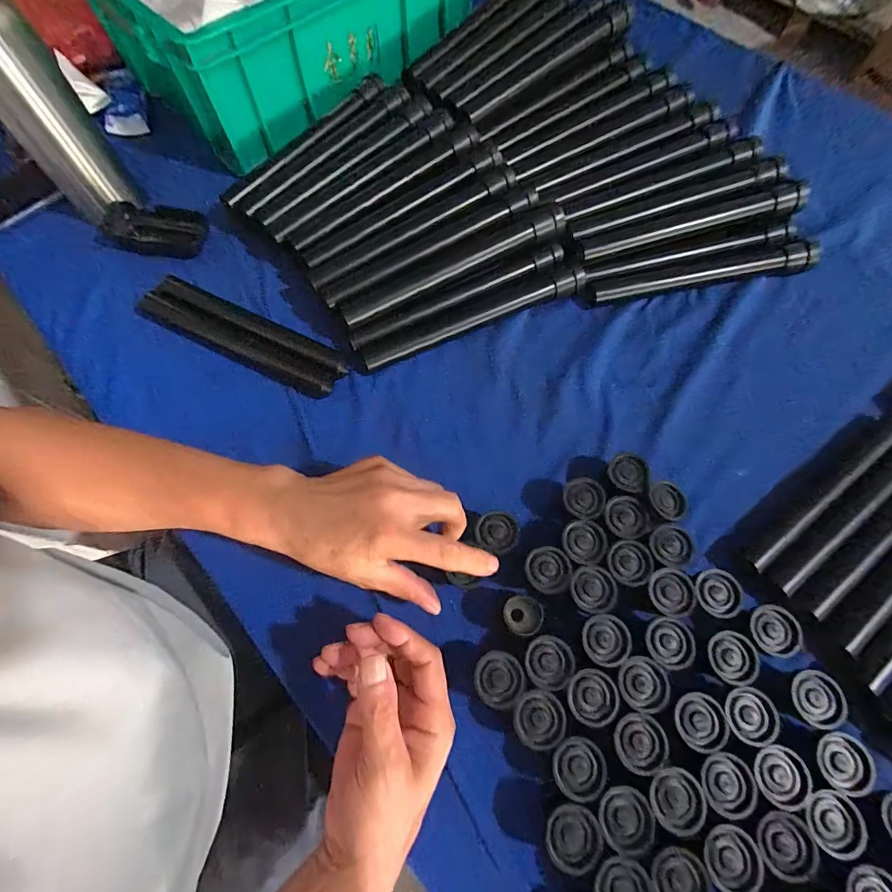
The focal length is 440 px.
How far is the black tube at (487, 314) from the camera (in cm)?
45.3
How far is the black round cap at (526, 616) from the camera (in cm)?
34.1
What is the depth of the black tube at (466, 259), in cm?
44.1
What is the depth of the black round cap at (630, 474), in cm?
38.4
